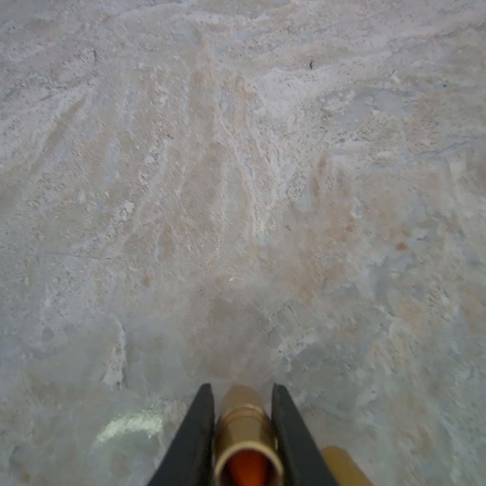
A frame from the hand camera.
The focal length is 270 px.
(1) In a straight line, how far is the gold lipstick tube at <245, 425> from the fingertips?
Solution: around 22 millimetres
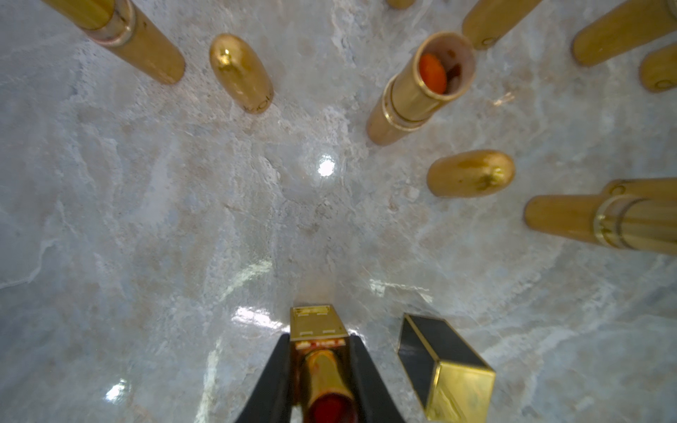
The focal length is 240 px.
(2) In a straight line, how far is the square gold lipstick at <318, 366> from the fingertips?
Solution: around 25 millimetres
